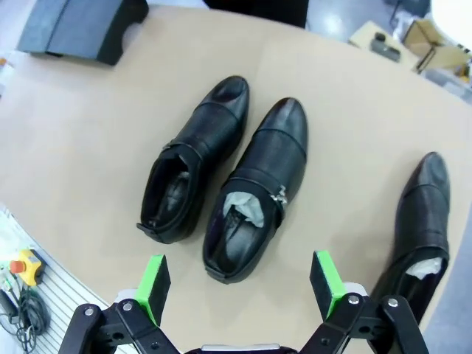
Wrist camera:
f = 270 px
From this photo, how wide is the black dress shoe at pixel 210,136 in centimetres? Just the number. 6.9
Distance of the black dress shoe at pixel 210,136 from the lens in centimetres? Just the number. 35.1
